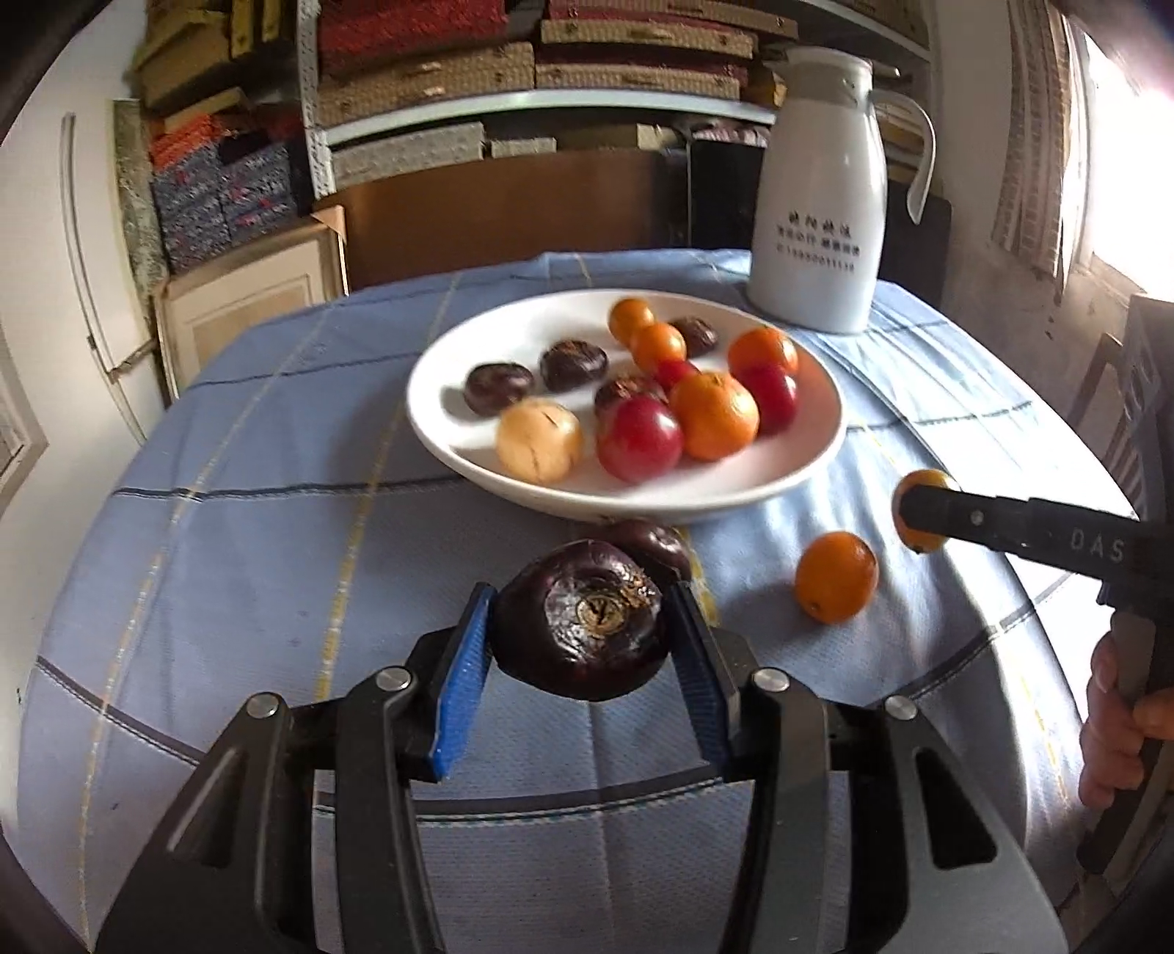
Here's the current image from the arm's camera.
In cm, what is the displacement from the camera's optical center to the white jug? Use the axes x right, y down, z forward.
(22.2, -27.3, 29.5)
